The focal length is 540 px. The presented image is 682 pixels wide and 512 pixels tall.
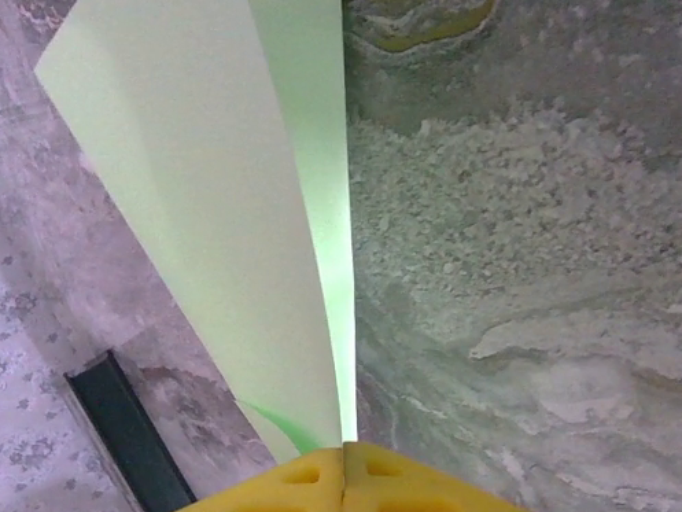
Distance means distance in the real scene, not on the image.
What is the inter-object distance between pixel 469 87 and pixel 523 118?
1.2 cm

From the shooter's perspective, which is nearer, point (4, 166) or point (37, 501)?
point (4, 166)

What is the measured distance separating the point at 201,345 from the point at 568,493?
0.20 metres

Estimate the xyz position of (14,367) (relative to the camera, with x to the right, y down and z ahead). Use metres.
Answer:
(-0.403, 0.137, 0.649)

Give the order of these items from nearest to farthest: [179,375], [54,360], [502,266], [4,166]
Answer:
[502,266]
[179,375]
[4,166]
[54,360]

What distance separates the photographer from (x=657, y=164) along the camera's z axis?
0.273 feet

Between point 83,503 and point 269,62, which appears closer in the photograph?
point 269,62

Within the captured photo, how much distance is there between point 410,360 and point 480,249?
0.160 ft

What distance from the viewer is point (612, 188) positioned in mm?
90

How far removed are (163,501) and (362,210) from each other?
448 millimetres

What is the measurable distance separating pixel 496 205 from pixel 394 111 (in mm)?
30

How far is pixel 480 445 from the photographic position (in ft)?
0.48

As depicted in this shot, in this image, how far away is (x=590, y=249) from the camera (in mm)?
98

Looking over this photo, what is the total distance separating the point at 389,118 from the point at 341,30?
0.02m

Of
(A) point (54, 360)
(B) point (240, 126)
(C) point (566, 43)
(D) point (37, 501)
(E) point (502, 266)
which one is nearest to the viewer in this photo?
(C) point (566, 43)

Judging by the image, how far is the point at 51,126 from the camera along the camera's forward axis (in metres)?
0.32

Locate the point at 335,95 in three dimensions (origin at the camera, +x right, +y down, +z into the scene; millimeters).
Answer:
(-1, -38, 128)

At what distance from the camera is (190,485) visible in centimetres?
48.6

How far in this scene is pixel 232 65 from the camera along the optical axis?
13.0 cm

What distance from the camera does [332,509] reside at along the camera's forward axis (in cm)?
6.8

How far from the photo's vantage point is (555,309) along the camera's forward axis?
109 millimetres

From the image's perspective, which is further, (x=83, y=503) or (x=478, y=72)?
(x=83, y=503)

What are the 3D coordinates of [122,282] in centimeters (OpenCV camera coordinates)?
(-14.2, 1.7, 34.8)
